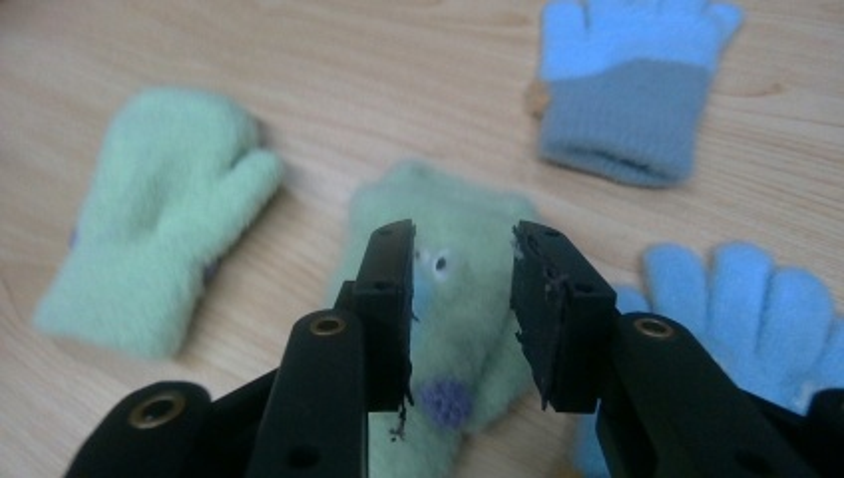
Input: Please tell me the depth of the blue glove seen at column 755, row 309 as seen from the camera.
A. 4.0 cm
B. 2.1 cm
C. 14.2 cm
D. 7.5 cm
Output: C
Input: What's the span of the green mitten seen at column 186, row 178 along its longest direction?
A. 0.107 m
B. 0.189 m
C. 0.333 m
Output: A
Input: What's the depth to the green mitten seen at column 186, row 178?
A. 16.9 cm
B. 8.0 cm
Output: A
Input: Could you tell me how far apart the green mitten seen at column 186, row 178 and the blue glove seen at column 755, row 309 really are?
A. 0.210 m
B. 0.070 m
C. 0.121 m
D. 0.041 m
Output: A
